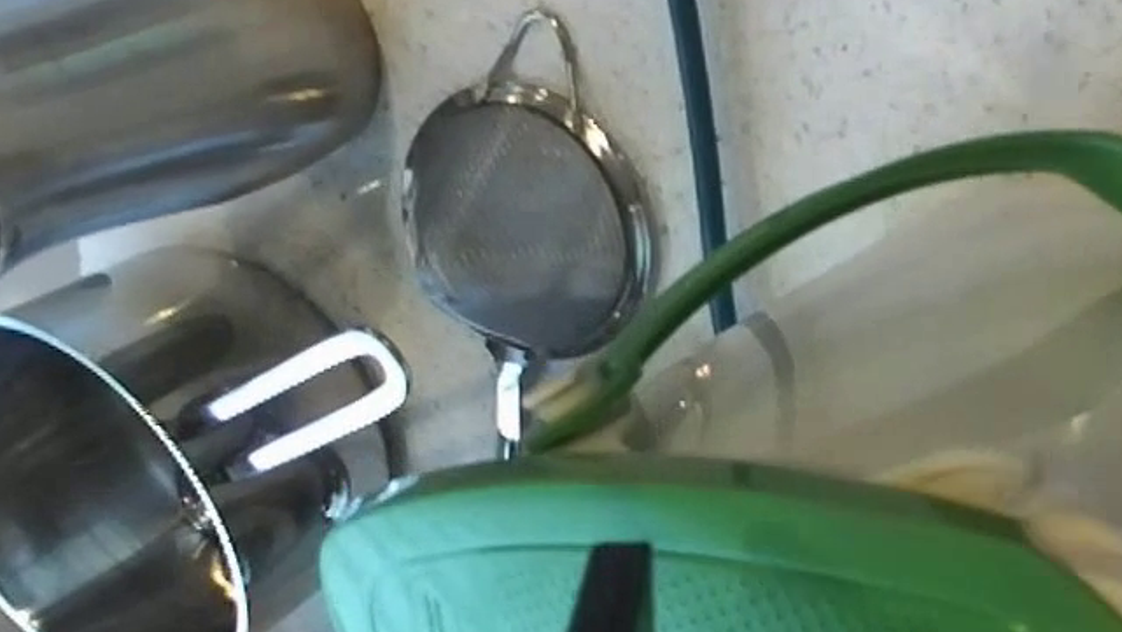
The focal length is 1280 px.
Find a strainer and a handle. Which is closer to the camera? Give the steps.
Strainer: pixel (520, 184), depth ≈ 44.5 cm
Handle: pixel (349, 347), depth ≈ 37.7 cm
Comparison: 37.7 < 44.5
Closer: handle
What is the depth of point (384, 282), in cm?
51.6
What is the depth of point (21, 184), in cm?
34.7
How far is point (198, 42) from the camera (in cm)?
40.9
